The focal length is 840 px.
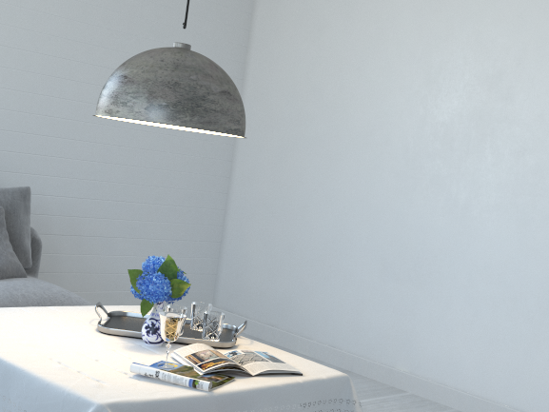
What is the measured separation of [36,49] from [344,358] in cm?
325

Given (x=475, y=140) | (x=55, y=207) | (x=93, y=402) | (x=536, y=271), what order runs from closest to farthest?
(x=93, y=402)
(x=536, y=271)
(x=475, y=140)
(x=55, y=207)

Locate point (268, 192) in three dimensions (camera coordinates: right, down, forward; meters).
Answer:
(-0.05, -0.11, 7.30)

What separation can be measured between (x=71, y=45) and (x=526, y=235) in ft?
11.9

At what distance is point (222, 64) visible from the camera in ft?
24.5

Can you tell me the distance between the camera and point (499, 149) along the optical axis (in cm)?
562

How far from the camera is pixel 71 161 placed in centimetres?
663

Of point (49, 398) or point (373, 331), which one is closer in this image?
point (49, 398)

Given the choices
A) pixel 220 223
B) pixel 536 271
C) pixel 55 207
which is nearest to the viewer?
pixel 536 271

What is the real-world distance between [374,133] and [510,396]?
87.3 inches

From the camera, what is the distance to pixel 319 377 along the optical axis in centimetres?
322

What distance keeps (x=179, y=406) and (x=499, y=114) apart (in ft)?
12.0

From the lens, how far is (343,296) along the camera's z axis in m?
6.59

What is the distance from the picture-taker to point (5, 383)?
2947mm

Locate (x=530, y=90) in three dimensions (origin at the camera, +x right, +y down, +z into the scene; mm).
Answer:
(1695, -764, 5482)

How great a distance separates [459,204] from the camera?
584cm

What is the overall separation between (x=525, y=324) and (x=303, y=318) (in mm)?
2057

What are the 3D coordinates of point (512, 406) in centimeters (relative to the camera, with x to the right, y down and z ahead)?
(156, 132, 543)

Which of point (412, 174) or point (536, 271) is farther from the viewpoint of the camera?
point (412, 174)

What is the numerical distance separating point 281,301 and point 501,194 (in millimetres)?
2279

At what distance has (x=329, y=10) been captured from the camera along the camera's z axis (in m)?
6.90

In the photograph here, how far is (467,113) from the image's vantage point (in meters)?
5.84

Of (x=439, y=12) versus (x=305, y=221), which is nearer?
(x=439, y=12)
